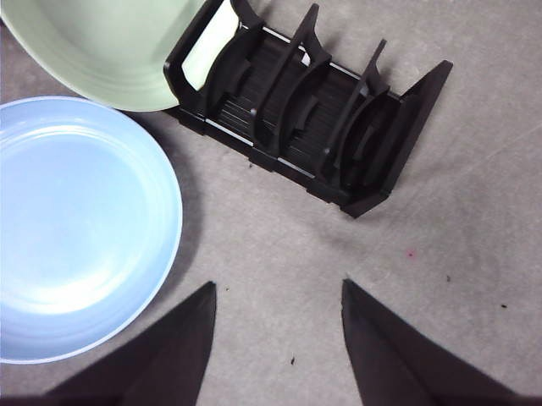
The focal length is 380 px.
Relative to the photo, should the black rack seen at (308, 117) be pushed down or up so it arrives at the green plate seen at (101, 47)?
up
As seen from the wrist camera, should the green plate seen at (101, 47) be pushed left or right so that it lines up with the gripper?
right
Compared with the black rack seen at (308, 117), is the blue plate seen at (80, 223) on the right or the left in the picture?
left
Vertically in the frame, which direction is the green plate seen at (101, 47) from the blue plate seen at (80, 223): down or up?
up
